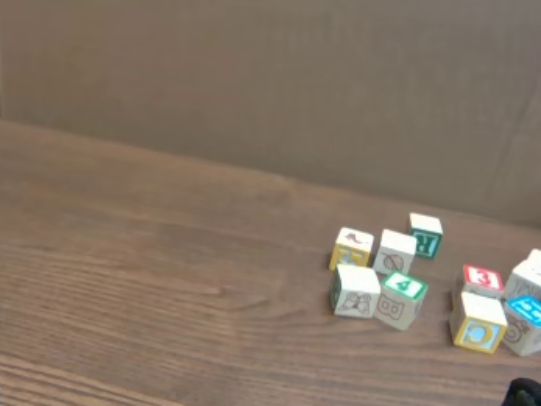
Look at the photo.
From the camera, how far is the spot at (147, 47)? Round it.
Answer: Roughly 64 cm from the viewpoint.
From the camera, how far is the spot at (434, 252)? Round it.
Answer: Roughly 50 cm from the viewpoint.
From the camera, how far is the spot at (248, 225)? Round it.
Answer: Roughly 51 cm from the viewpoint.
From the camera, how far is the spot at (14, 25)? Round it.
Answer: Roughly 67 cm from the viewpoint.
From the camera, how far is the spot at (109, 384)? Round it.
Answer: Roughly 30 cm from the viewpoint.
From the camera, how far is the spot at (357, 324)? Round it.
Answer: Roughly 40 cm from the viewpoint.
